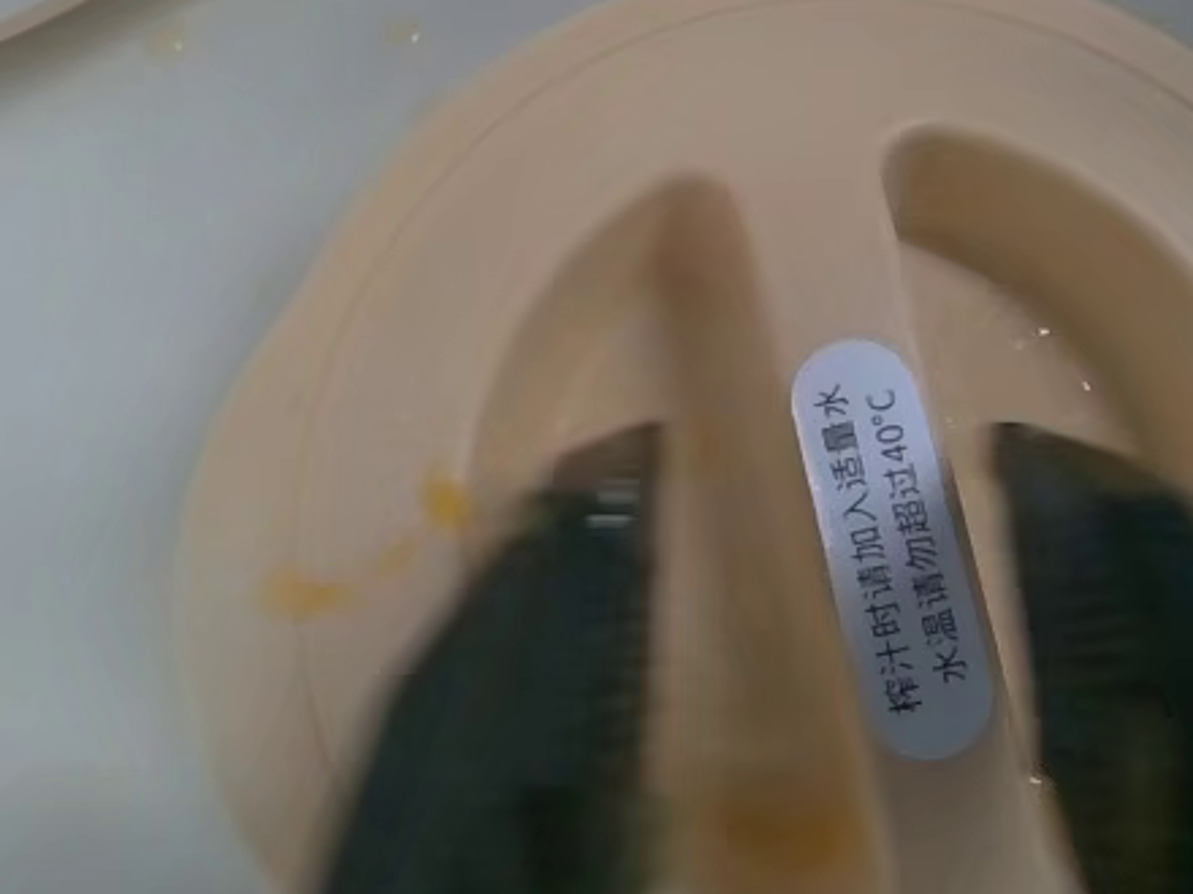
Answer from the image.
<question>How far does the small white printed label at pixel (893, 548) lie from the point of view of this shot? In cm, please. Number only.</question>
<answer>9.6</answer>
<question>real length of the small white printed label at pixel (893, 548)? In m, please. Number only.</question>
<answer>0.039</answer>
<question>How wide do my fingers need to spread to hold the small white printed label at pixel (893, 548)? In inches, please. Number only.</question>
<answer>0.5</answer>
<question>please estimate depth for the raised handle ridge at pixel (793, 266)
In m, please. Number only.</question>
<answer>0.107</answer>
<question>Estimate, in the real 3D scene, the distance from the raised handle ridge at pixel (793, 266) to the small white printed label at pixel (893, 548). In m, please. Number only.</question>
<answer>0.030</answer>
